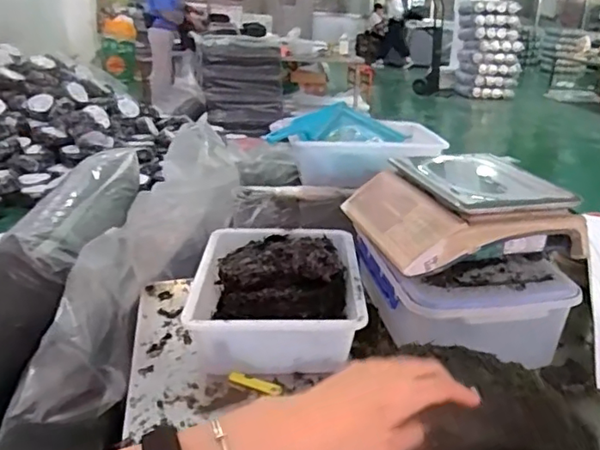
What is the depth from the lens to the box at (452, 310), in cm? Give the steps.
Edges: (360, 275), (582, 302)
Actual size parallel to the image plane ≈ 39.6 cm
Apparent size = √((582 - 360)² + (302 - 275)²) = 224 px
Focal length ≈ 570 px
Depth = focal length · actual size / apparent size = 570 · 39.6 / 224 = 100.8 cm
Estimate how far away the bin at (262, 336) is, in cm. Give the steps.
Edges: (180, 316), (368, 316)
Actual size parallel to the image plane ≈ 32.9 cm
Apparent size = 368 - 180 = 188 px
Depth = focal length · actual size / apparent size = 570 · 32.9 / 188 = 99.8 cm
